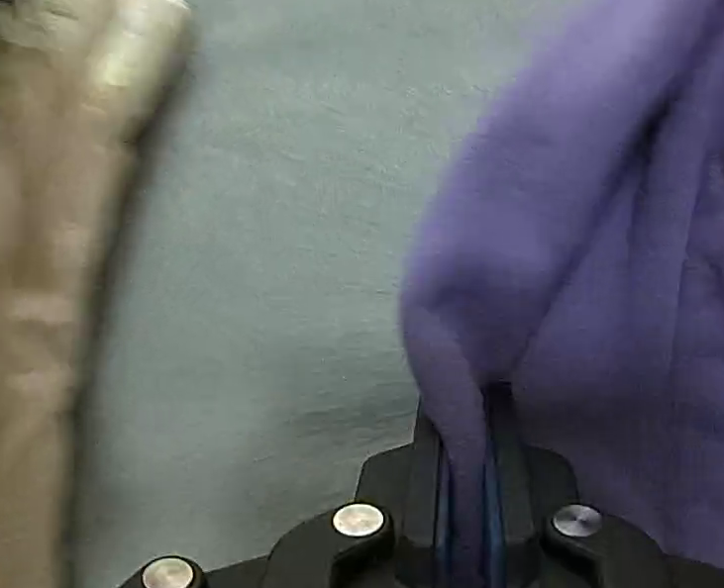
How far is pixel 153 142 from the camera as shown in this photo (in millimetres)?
205

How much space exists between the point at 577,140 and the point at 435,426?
2.35 inches

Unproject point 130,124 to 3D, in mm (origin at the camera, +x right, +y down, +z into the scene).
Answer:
(-82, -57, 196)

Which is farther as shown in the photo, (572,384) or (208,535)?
(208,535)

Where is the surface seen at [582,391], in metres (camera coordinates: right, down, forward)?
(0.043, 0.020, 0.113)

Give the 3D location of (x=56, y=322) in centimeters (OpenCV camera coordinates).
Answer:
(-8.9, 0.9, 16.1)

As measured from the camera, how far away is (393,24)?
208 millimetres

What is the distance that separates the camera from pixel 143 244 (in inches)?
7.31

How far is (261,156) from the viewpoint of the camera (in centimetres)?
19.1

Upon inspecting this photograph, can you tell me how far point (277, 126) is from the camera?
19.6 cm

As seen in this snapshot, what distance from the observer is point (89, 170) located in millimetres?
177

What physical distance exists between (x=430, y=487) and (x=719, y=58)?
0.097m

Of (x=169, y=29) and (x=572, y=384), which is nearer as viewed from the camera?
(x=572, y=384)

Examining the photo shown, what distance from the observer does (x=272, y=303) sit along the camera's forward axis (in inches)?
6.55

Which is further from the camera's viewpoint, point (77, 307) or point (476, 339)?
point (77, 307)

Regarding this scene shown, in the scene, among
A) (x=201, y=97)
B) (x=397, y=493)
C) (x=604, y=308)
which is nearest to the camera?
(x=397, y=493)

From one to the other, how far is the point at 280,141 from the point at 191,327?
6.7 centimetres

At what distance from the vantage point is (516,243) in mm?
110

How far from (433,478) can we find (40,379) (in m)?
0.118

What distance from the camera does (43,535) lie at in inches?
5.62

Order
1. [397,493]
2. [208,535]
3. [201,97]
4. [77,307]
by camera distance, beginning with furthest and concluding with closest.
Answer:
[201,97], [77,307], [208,535], [397,493]

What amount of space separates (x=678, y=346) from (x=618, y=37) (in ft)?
0.204

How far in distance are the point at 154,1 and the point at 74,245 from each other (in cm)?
10.9
